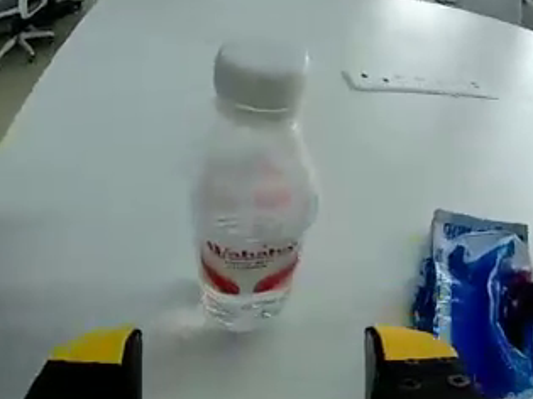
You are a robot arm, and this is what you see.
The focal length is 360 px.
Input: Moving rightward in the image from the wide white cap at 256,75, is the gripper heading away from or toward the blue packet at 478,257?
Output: toward
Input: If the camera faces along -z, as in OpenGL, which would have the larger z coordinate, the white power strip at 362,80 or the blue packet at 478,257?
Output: the blue packet
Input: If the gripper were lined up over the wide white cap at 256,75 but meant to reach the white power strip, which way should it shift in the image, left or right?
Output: right
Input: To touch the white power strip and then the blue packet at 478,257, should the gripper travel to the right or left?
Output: right
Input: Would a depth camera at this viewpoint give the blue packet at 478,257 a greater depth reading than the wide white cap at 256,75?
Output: yes
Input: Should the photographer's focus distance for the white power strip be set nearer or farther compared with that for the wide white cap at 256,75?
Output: farther
